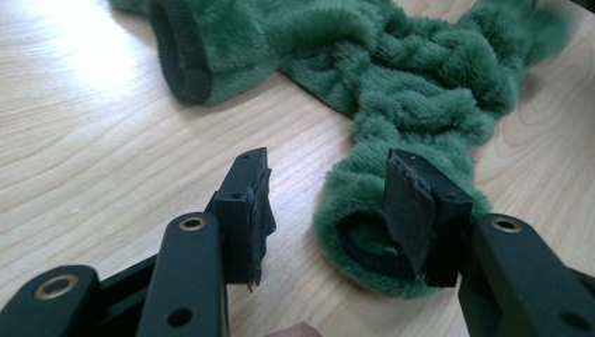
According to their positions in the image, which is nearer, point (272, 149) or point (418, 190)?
point (418, 190)

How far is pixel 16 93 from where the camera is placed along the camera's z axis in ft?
0.426

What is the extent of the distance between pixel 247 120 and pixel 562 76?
0.846 ft

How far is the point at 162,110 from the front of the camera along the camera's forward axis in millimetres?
141

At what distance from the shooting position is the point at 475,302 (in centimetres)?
6.5

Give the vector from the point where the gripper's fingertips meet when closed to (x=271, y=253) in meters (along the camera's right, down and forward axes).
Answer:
(-0.020, 0.030, 0.002)

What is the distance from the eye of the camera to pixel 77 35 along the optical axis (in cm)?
15.7

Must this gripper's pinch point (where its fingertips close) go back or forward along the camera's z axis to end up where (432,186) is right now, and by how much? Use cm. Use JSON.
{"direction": "back", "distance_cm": 3.5}

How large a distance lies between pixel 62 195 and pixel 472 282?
0.435ft

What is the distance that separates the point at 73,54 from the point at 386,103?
0.506 ft

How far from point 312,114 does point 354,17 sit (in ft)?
0.183

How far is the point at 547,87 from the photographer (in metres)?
0.226

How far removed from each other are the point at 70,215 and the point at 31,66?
8.3 centimetres

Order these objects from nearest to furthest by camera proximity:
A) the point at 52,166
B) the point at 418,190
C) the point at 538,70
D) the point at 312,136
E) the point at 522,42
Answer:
the point at 418,190 → the point at 52,166 → the point at 312,136 → the point at 522,42 → the point at 538,70

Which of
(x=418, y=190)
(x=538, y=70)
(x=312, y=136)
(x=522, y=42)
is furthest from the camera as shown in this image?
(x=538, y=70)

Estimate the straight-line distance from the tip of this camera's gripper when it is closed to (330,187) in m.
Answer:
0.009

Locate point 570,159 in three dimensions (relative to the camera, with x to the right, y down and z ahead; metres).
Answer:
(0.164, -0.006, 0.182)

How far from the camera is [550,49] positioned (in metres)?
0.198

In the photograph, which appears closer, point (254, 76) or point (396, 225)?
point (396, 225)

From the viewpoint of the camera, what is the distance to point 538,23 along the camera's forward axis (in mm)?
195

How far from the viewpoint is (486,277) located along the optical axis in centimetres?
6.3

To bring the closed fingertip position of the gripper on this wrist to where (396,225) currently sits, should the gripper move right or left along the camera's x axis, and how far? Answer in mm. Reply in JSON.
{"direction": "right", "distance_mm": 20}

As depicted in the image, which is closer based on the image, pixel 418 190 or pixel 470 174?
pixel 418 190

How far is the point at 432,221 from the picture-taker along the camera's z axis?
72 millimetres

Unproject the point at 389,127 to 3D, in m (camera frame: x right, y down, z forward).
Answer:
(0.041, -0.019, 0.135)

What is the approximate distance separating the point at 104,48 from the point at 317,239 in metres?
0.144

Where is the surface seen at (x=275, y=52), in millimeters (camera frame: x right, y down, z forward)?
(-12, -62, 164)
